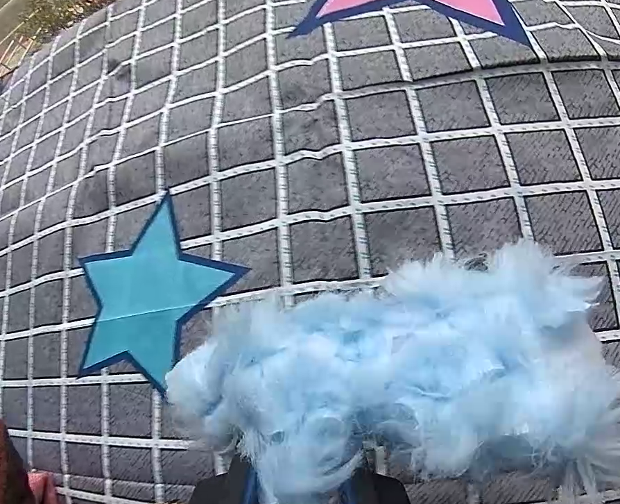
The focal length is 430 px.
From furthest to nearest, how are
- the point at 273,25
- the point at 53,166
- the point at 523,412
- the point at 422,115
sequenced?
the point at 53,166
the point at 273,25
the point at 422,115
the point at 523,412

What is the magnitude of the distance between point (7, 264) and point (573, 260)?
1.341ft

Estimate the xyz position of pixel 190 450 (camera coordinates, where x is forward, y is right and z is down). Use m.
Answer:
(0.205, -0.065, 0.104)

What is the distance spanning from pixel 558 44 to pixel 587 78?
0.103 feet

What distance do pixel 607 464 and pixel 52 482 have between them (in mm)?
311

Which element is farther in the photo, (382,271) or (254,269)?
(254,269)

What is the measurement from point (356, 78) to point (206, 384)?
207 mm

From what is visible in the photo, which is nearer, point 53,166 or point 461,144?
point 461,144

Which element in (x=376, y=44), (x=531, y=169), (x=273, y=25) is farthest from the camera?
(x=273, y=25)

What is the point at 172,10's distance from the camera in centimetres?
33.5

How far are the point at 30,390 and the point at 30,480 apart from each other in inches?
2.75

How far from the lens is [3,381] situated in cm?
26.9

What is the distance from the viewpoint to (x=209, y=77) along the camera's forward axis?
0.961 feet

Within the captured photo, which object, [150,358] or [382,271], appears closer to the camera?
[382,271]

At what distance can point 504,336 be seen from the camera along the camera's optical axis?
0.294 ft

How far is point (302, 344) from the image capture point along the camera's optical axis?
4.05 inches

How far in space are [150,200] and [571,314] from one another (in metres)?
0.25

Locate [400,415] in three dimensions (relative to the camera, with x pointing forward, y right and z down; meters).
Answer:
(0.084, 0.019, 0.034)

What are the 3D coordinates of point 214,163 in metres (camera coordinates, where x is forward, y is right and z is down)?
(0.260, -0.059, -0.057)

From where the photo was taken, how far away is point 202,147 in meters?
0.27

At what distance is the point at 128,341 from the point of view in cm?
24.1

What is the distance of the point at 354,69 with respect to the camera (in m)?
0.25

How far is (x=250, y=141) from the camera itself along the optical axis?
256 millimetres
